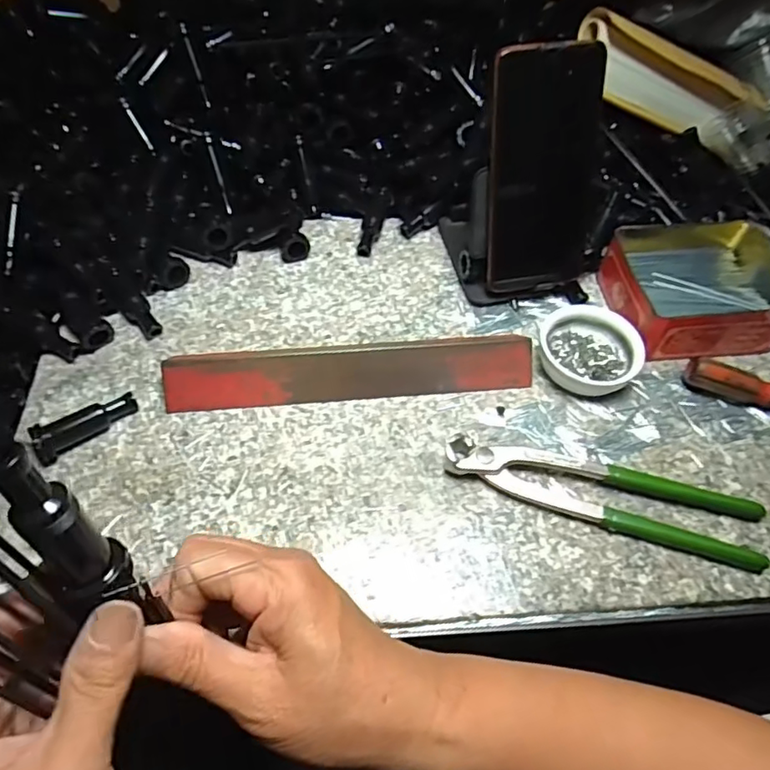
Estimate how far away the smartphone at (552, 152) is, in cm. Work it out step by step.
Opposite edges: (552, 41), (539, 290)
True span parallel to the image plane ≈ 17.9 cm
Span in pixels = √((552 - 539)² + (290 - 41)²) = 249 px
Focal length ≈ 590 px
Depth = focal length · true span / span in pixels = 590 · 17.9 / 249 = 42.4 cm
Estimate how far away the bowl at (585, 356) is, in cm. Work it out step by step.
Opposite edges: (538, 350), (645, 350)
True span parallel to the image plane ≈ 7.9 cm
Span in pixels = 645 - 538 = 107 px
Depth = focal length · true span / span in pixels = 590 · 7.9 / 107 = 43.6 cm
